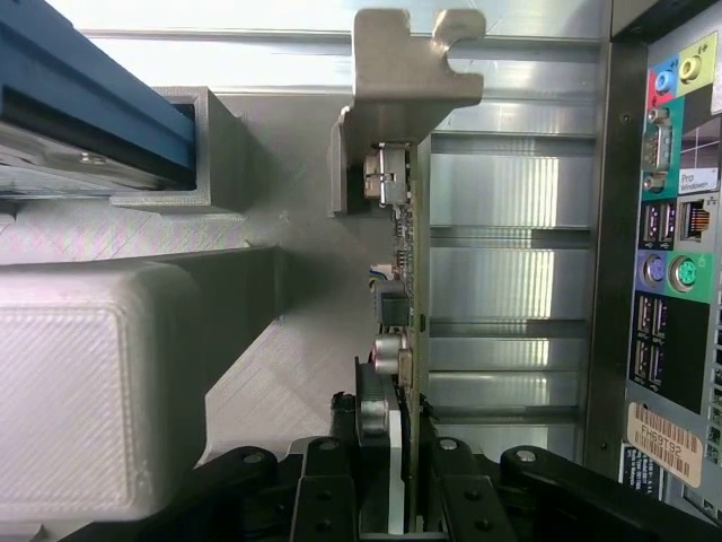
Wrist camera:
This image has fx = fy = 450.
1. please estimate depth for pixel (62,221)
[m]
0.181 m.
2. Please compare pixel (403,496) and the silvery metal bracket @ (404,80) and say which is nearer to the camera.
The silvery metal bracket @ (404,80).
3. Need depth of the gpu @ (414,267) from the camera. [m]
0.119 m.
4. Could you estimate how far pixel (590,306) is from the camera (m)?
0.182 m.
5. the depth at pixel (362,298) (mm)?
187 mm.
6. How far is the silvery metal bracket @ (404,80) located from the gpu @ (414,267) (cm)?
5.2 cm.
